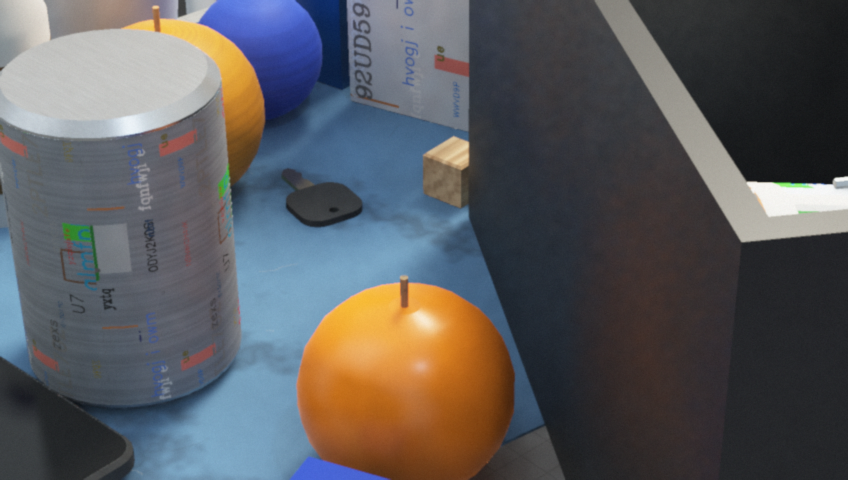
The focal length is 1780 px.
the cube seen at [447, 172] depth estimate - 0.706 m
Euclidean distance the point at [749, 377] to the can seen at [120, 216] - 0.242 m
estimated depth of the point at [66, 130] - 0.542 m
farther from camera (the can seen at [120, 216] vs the ball seen at [272, 47]) - The ball
camera depth of the point at [661, 149] - 0.418 m
